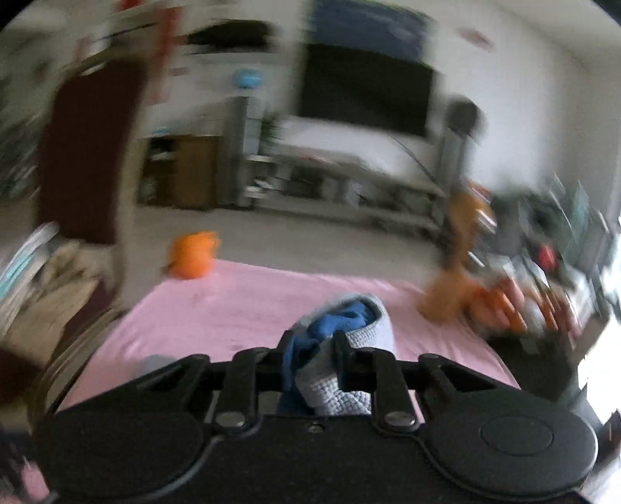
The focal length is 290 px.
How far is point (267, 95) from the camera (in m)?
2.096
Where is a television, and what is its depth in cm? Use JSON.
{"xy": [365, 89], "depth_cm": 202.3}
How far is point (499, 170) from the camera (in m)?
2.211
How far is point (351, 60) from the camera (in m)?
1.922
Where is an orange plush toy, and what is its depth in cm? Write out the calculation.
Location: (192, 254)
Edge pixels: (186, 280), (198, 231)
Span in the image = √((198 - 186)² + (280 - 231)²) = 50 px
True span ≈ 10.1 cm
Depth = focal length · true span / span in the image = 290 · 10.1 / 50 = 58.6 cm
